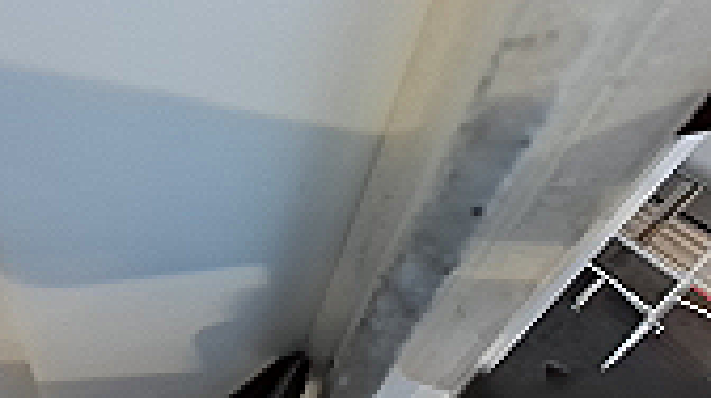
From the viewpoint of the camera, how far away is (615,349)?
5.230 ft

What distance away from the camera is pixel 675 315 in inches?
75.41

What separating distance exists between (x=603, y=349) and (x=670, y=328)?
1.786 ft

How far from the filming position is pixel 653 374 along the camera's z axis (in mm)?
1538

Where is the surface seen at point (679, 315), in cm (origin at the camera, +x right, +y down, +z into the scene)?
(167.1, 54.1, 192.1)

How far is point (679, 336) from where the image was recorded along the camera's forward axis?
1777 millimetres

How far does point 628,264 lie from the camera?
2.004 metres

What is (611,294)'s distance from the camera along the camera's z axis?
6.206 feet

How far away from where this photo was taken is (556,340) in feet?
5.102

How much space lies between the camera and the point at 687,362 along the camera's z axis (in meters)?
1.649

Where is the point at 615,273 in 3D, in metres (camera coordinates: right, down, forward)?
(1.373, 0.331, 1.958)

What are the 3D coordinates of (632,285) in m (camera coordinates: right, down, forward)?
(1.427, 0.388, 1.912)

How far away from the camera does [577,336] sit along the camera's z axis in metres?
1.602
